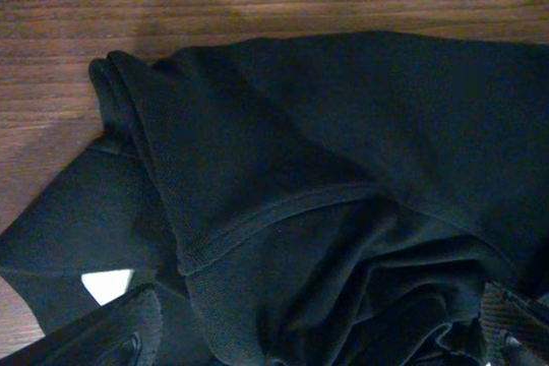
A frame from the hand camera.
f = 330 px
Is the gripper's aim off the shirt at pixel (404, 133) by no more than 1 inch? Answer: no
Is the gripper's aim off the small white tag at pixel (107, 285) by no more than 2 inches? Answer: no
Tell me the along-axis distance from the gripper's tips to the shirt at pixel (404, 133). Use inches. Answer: Around 2.9 inches to go.
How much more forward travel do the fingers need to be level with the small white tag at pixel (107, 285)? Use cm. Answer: 5.3 centimetres or so.
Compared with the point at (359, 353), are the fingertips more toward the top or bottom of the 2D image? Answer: The fingertips are nearer the top of the 2D image than the point at (359, 353).
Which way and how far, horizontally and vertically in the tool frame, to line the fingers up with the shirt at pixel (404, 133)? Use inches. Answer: Aligning the claw with the shirt at pixel (404, 133) in the gripper frame takes 1.5 inches right and 1.1 inches up.
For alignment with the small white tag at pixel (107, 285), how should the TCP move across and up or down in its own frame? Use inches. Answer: The gripper should go 4.2 inches left and 1.7 inches down.
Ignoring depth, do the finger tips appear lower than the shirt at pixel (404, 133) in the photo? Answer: Yes.
